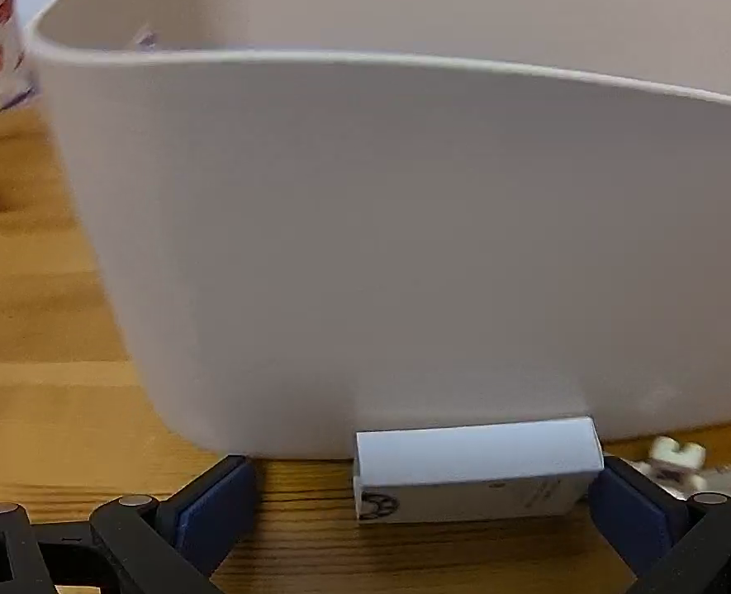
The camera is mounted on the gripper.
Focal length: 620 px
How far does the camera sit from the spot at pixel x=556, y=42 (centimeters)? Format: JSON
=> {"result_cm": 27.0}
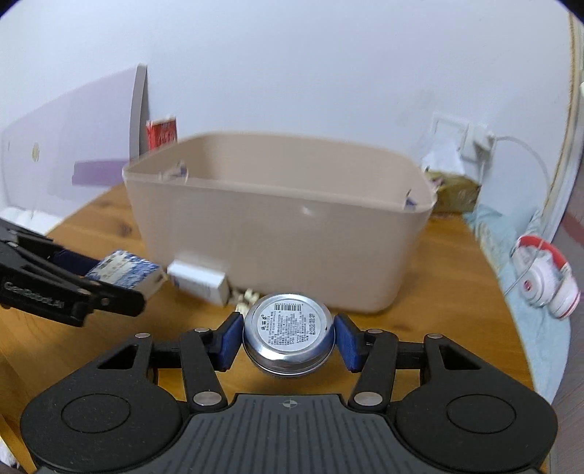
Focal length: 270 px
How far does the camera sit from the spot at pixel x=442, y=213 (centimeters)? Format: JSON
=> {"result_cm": 44.1}
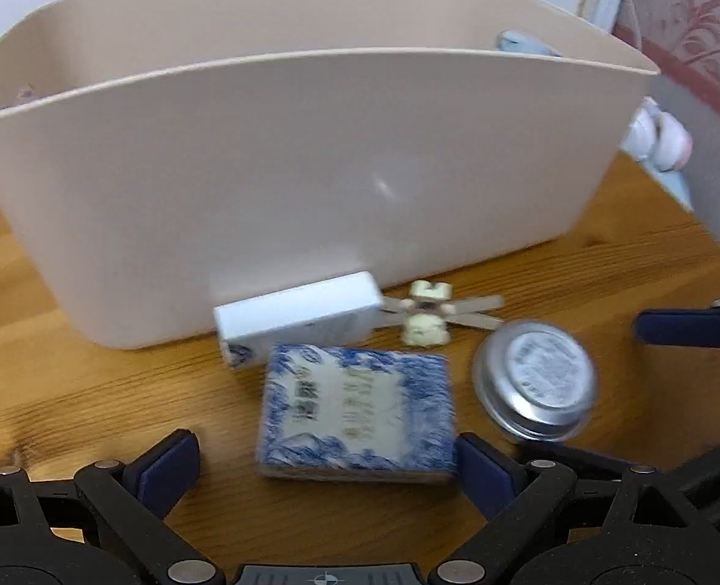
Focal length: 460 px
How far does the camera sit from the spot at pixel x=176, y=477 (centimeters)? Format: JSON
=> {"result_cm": 11.1}
